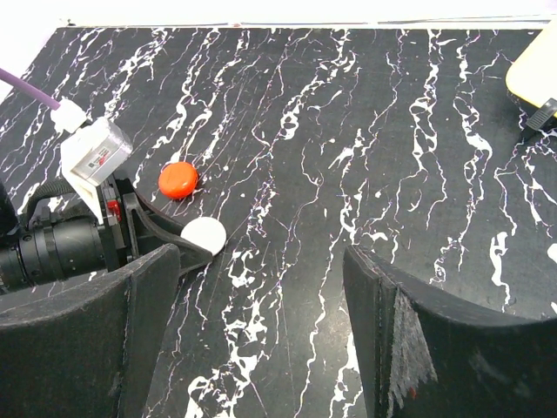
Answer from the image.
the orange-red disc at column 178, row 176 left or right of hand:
left
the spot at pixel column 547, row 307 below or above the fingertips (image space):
below
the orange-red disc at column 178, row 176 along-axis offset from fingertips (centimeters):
22
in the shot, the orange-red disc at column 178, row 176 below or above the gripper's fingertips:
above
